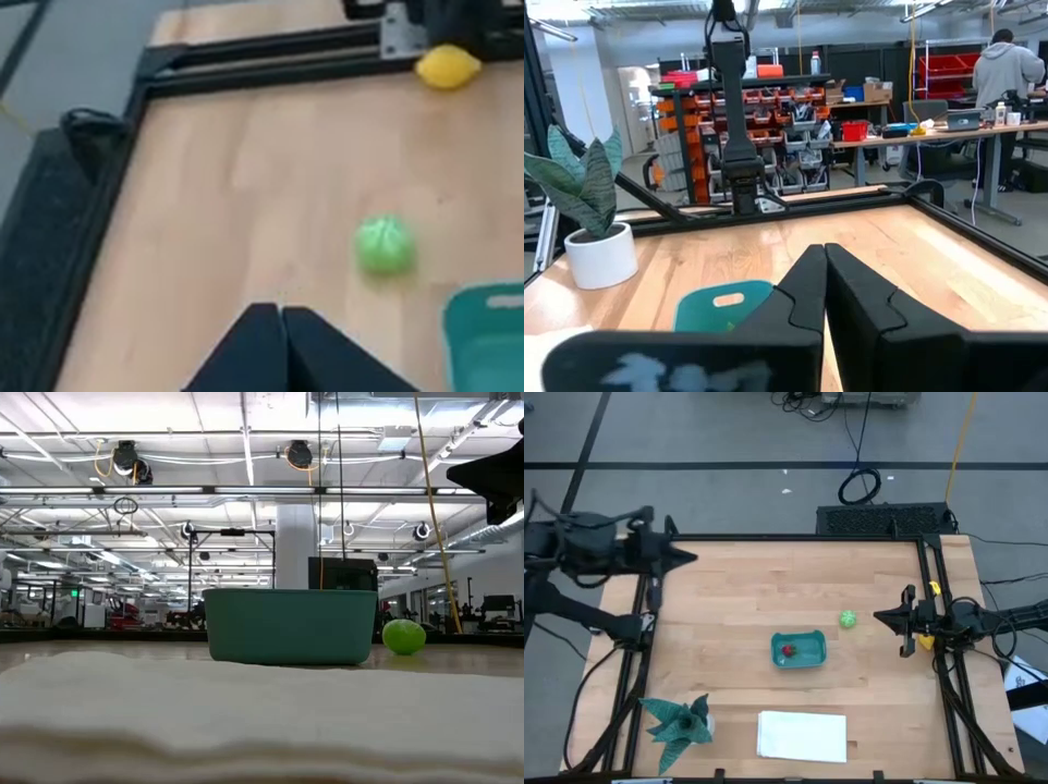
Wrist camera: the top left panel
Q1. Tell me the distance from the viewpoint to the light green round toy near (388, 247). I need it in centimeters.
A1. approx. 60.4 centimeters

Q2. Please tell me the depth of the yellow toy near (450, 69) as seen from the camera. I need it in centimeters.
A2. approx. 74.1 centimeters

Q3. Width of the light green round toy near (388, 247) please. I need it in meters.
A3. approx. 0.046 meters

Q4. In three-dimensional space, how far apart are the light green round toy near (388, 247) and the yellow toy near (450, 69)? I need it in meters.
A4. approx. 0.240 meters

